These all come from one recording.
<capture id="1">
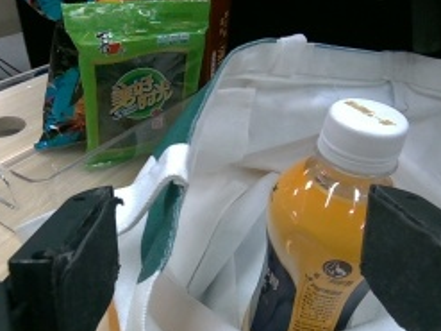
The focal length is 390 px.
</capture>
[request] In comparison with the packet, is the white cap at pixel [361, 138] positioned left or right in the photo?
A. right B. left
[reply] A.
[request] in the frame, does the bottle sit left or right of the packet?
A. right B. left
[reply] A.
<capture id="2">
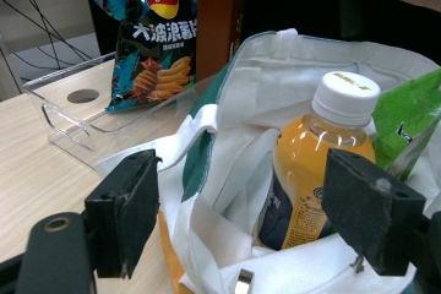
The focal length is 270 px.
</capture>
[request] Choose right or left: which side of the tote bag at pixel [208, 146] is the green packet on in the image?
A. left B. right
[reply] B.
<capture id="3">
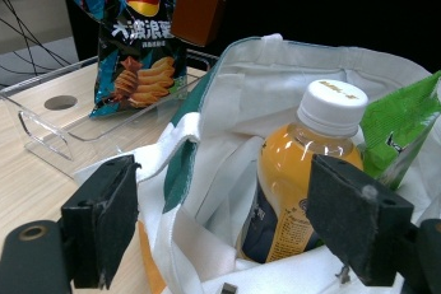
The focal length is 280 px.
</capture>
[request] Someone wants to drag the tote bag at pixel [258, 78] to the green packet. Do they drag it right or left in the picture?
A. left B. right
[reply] B.
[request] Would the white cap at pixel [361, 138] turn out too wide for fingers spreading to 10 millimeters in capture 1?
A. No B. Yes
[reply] B.
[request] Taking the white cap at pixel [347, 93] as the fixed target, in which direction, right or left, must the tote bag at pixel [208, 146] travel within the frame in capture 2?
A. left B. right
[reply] B.
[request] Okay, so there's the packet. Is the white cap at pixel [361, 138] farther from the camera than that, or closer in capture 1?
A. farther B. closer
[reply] B.
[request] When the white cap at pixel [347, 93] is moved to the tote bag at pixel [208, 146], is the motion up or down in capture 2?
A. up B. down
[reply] B.
